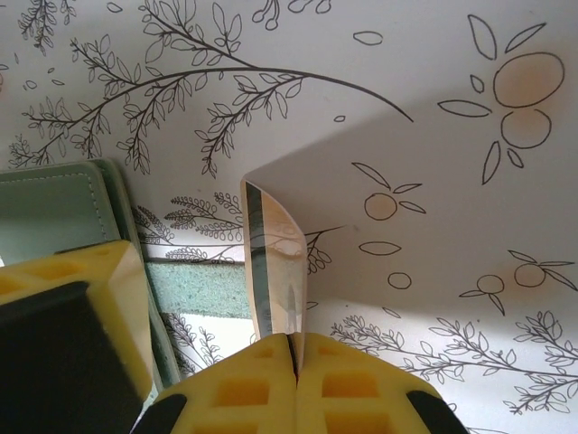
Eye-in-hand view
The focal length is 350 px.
Input: Need depth of the surface at x=140, y=40 from the camera.
Output: approximately 10.5 cm
Input: What's the spatial distance between the orange credit card at x=274, y=262 and the holder at x=54, y=210?
Output: approximately 8.8 cm
Input: So how far away from us is the surface at x=107, y=204 in this picture?
Output: approximately 12.4 cm
Input: What distance separates the surface at x=470, y=242 from the camera?
Output: approximately 9.0 cm
Input: What's the camera's distance to the orange credit card at x=274, y=262?
Output: approximately 11.2 cm
Input: Give me the depth of the holder at x=54, y=210.
Output: approximately 13.2 cm
Input: How far off is the surface at x=38, y=287 from whoever took this picture?
Output: approximately 6.7 cm
Input: Tell me the distance from the viewpoint to the surface at x=20, y=156.
Output: approximately 14.4 cm
